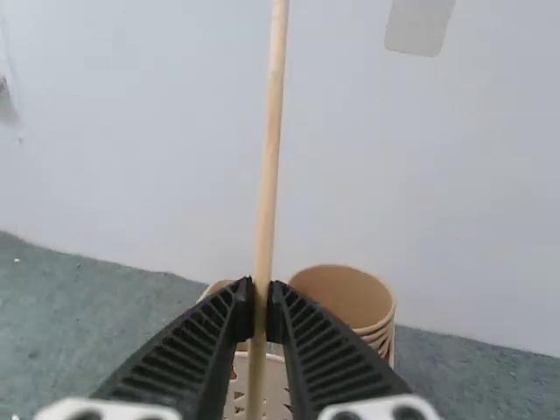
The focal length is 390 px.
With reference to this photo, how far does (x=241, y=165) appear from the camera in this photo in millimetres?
519

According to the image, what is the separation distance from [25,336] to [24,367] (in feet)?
0.178

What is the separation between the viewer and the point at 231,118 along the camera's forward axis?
49.6 cm

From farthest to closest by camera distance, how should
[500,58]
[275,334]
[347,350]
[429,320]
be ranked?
[429,320], [500,58], [275,334], [347,350]

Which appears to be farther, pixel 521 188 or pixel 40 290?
pixel 40 290

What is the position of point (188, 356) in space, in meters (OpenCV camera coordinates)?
(-0.023, 0.034, 0.092)

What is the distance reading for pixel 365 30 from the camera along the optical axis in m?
0.411

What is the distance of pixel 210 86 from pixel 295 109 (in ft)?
0.365

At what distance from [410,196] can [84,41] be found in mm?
459

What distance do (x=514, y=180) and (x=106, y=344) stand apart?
501 mm

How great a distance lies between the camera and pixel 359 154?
0.465 m

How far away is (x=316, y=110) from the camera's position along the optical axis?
46.0cm

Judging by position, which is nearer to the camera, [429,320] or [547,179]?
[547,179]

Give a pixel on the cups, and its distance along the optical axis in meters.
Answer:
(346, 302), 0.313 meters

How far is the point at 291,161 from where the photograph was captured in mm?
495

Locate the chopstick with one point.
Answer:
[273,131]

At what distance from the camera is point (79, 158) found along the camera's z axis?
592 mm

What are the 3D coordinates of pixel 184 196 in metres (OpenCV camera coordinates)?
(-0.150, -0.020, 0.568)

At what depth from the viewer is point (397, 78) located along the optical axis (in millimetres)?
419
